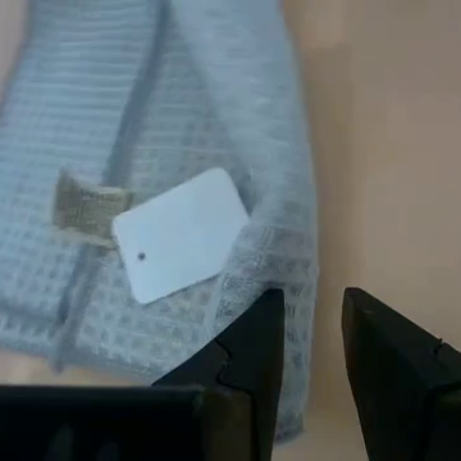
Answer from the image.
How wide is the white tag @ column 176, row 232 where the fingers would close on it? Report lengths in meters.
0.052 m
